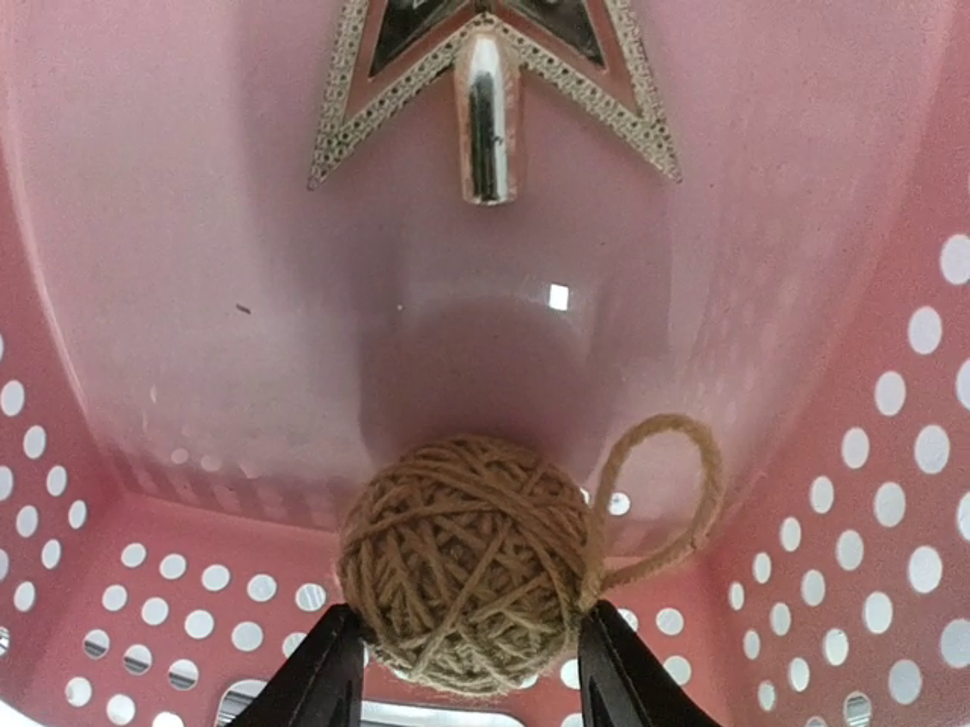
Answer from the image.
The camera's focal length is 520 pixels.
Measured along the approach axis, the fingertips are short of the mirrored star topper by 20mm.
The estimated depth of the twine ball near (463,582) from the camera is 87mm.
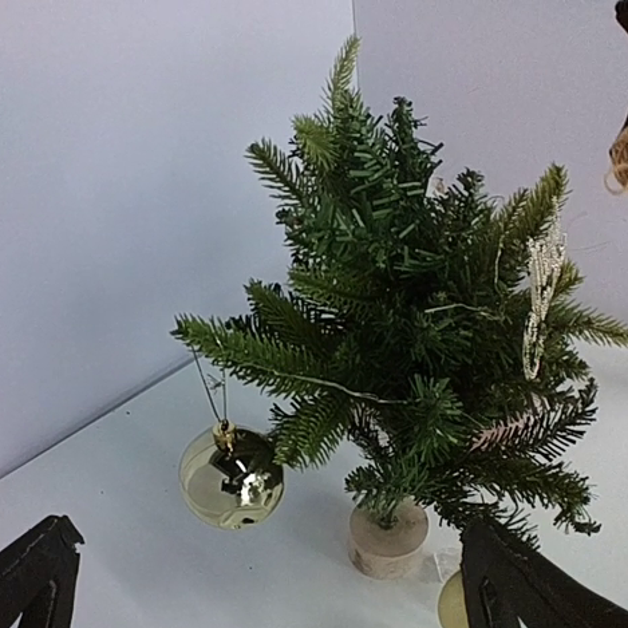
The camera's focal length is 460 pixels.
Measured along the approach axis, the fingertips are short of the gold bauble near (229,476) by 102mm.
